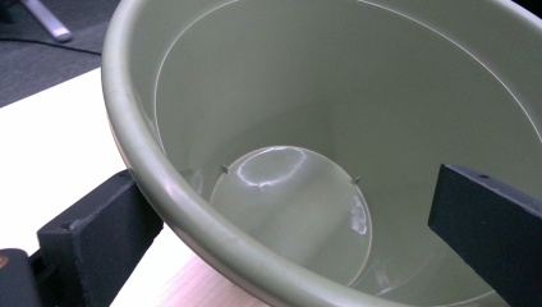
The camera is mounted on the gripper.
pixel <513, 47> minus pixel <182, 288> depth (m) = -0.08
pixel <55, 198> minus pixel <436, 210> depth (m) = 0.17
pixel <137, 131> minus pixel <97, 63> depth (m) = -1.22
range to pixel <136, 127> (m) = 0.07
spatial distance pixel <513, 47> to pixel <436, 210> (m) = 0.13
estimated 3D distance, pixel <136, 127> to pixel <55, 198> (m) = 0.26
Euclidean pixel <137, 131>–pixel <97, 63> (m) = 1.51
